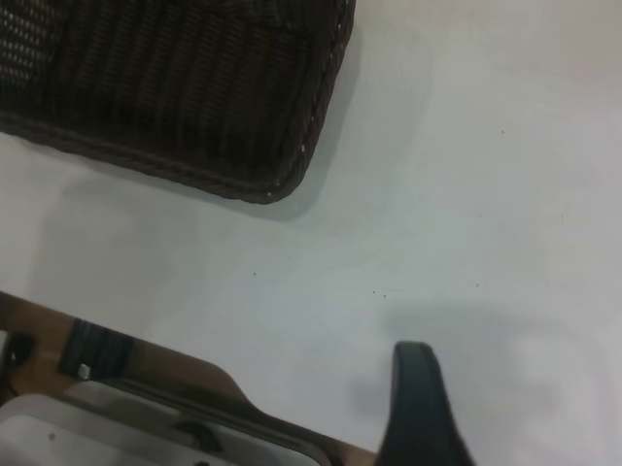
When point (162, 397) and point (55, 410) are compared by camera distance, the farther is point (162, 397).
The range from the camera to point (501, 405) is 0.494 metres.
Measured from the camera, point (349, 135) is 0.537 metres away.
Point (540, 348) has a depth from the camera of 0.497 metres.
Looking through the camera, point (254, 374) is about 0.518 metres away.
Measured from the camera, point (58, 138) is 0.465 metres away.
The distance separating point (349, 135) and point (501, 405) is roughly 0.266 metres.
